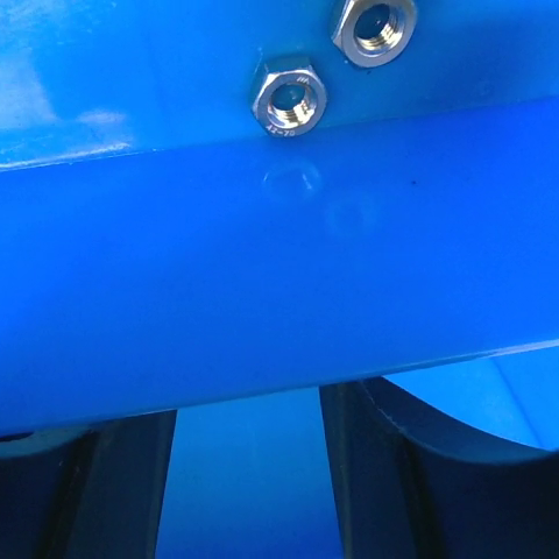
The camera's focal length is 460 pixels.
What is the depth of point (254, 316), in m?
0.070
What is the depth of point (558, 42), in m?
0.088
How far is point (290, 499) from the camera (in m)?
0.123
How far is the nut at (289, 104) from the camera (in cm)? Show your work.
Real span: about 1.4 cm
Opposite edges: (289, 57), (289, 135)
Apparent span = 135 - 57 = 78 px
Distance = focal length * real span / apparent span = 460 * 1.4 / 78 = 8.3 cm
